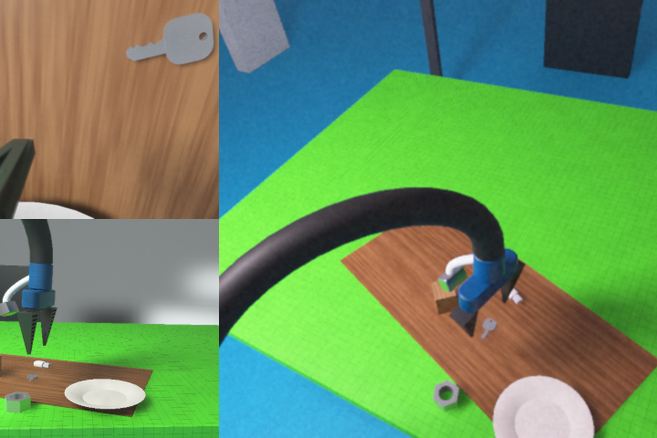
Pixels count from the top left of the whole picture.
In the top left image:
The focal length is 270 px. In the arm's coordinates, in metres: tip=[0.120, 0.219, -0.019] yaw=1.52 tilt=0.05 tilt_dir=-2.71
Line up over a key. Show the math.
Key: pixel (179, 41)
Where the gripper would land: (138, 75)
Error right in the picture ≈ 0.018 m
Error up in the picture ≈ 0.019 m
Picture right, in the arm's axes = (cos(yaw), sin(yaw)) = (cos(1.52), sin(1.52)) = (0.051, 0.999)
Picture up, in the arm's axes = (-sin(yaw), cos(yaw)) = (-0.999, 0.051)
Move = error right · picture right + error up · picture up = 0.018 · (0.051, 0.999) + 0.019 · (-0.999, 0.051) = (-0.018, 0.019) m
Goal = tip + move = (0.120, 0.219) + (-0.018, 0.019) = (0.102, 0.238) m
Length of the move = √((-0.018)² + 0.019²) = 0.026 m
Already lined up (within 0.02 m)? 0.026 ≥ 0.02, so no
